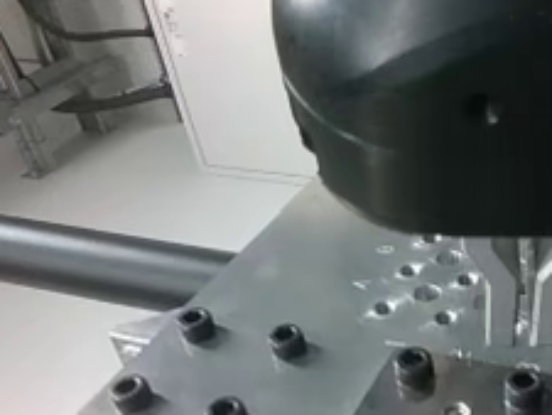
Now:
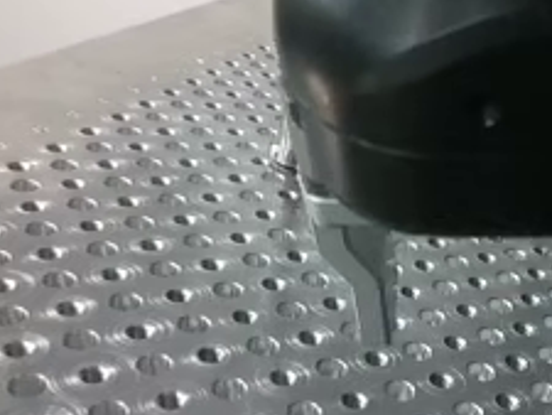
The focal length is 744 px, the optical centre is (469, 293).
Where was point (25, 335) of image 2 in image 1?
out of view
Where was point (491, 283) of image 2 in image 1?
out of view
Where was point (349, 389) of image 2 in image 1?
out of view
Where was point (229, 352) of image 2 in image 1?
out of view
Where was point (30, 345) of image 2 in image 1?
out of view
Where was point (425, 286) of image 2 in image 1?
out of view
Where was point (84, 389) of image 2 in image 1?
out of view
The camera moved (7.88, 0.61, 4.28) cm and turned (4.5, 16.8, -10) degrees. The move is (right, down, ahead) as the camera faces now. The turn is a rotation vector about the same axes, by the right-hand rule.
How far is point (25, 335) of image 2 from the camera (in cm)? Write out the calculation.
Match in image 1: out of view, so can't triangulate
Estimated depth ~ 18.8 cm
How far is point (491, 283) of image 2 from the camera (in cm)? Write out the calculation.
Match in image 1: out of view, so can't triangulate
Estimated depth ~ 26.9 cm
